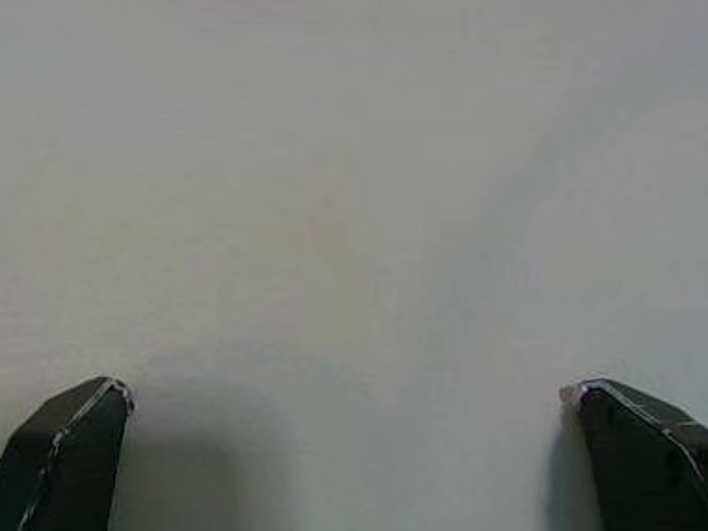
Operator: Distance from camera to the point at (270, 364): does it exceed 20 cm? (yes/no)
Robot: no
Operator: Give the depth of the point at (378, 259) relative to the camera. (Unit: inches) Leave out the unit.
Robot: 4.8
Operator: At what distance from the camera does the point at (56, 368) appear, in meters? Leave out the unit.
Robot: 0.113
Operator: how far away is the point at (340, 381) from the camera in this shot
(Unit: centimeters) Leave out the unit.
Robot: 11.2
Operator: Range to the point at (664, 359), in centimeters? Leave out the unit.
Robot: 11.8
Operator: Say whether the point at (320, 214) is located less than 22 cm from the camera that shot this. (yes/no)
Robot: yes
